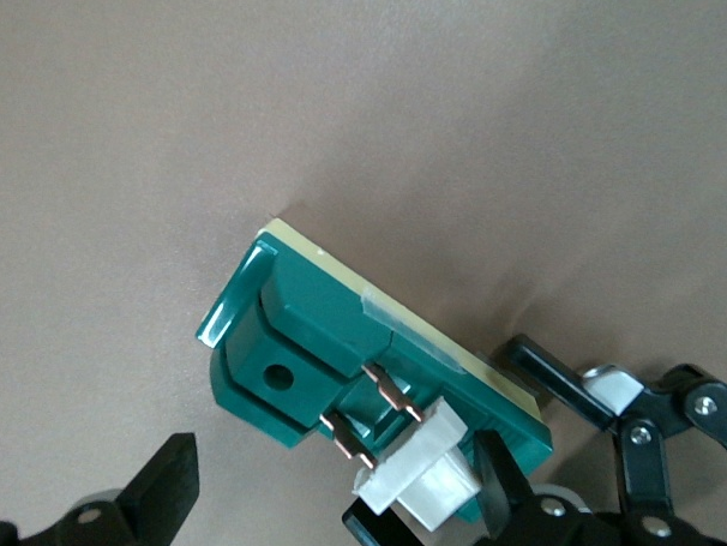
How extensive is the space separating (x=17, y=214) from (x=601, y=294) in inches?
8.33

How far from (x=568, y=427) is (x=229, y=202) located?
0.502 feet

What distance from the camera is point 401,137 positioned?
0.491ft

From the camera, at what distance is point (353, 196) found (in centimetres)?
15.7

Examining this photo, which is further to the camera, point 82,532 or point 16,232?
point 16,232

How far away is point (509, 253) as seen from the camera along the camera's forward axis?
0.521ft

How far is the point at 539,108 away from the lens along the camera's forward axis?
144 mm

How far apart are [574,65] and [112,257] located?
17.0cm

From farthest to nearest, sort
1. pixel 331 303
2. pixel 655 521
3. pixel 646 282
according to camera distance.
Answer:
pixel 646 282 > pixel 331 303 > pixel 655 521

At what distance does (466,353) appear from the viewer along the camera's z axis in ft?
0.54

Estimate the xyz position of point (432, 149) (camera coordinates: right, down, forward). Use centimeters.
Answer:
(2.2, -4.0, 15.0)

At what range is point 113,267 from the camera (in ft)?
0.56

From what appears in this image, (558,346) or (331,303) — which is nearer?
(331,303)

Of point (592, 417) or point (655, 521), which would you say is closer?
point (655, 521)

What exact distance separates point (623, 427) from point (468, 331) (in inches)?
2.24

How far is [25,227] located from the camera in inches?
6.67

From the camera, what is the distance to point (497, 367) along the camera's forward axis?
16.9 centimetres

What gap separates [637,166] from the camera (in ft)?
0.48

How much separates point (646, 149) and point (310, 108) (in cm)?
10.8

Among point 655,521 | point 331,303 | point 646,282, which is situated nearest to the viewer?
point 655,521

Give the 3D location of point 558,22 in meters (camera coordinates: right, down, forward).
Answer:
(0.058, -0.075, 0.136)

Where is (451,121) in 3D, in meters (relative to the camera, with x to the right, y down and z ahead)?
(0.028, -0.048, 0.147)

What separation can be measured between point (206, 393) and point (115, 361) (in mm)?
38
